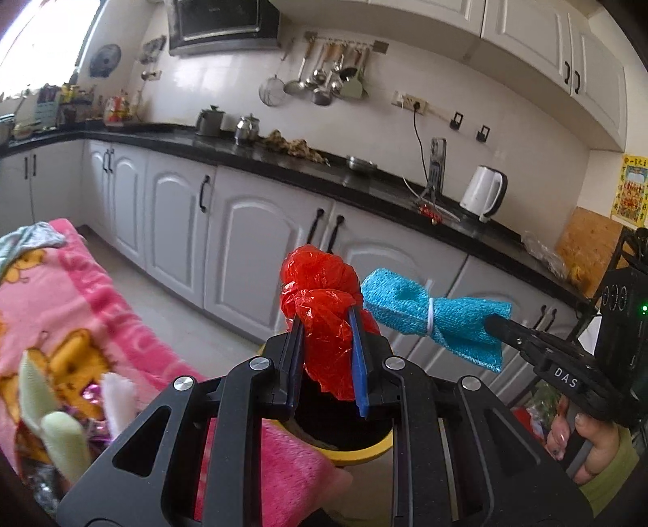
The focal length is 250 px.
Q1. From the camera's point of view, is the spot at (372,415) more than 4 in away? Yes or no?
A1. No

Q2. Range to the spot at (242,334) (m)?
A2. 0.976 m

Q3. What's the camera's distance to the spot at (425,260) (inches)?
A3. 25.0 in

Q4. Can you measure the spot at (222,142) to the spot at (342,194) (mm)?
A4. 618 mm

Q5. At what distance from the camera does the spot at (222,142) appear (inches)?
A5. 34.9 in

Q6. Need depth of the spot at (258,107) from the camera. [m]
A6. 1.124 m

